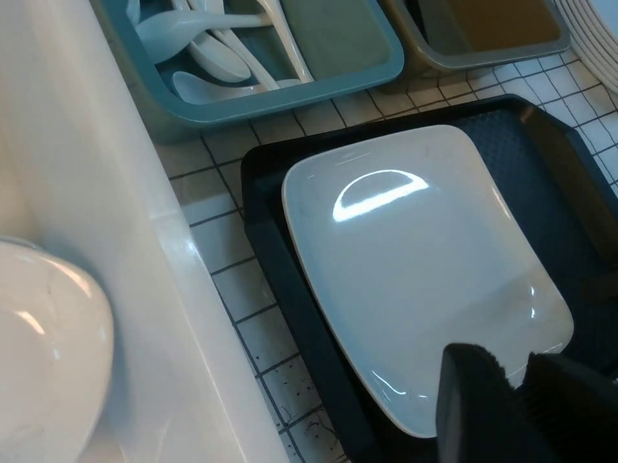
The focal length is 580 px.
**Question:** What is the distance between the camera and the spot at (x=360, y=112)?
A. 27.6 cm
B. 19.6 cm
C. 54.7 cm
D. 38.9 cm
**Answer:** C

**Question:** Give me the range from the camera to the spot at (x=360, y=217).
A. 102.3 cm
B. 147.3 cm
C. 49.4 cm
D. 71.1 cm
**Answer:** C

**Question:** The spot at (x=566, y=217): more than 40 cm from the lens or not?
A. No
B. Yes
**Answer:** B

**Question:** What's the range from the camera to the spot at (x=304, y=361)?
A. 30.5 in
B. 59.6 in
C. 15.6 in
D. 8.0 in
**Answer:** C

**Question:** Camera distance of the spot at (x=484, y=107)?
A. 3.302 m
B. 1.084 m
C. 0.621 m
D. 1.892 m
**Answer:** C

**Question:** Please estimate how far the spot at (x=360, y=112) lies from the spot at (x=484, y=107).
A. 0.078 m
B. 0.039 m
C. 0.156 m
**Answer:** C

